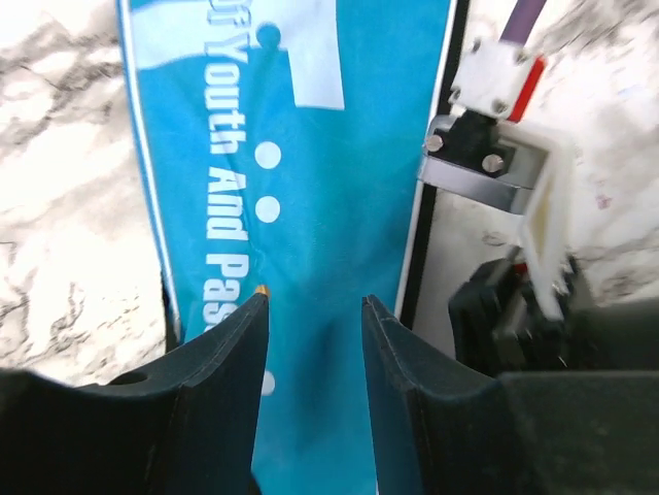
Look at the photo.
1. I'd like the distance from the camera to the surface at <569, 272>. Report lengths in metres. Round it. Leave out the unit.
0.14
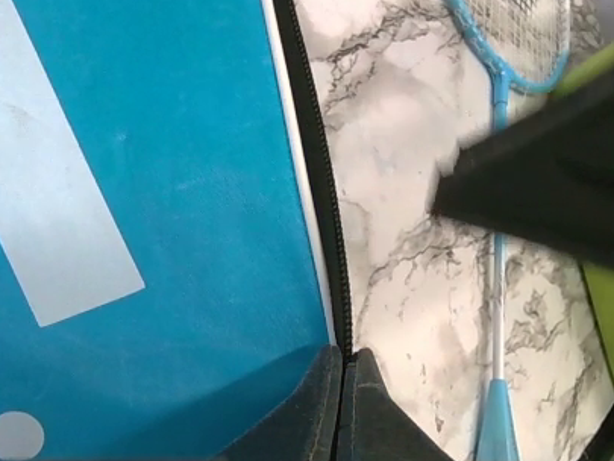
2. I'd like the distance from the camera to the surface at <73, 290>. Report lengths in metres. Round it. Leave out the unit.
0.15
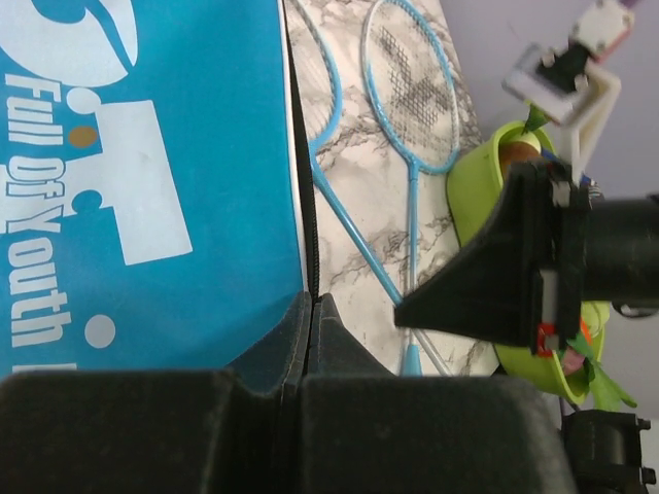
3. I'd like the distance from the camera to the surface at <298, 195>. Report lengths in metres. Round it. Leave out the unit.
0.15
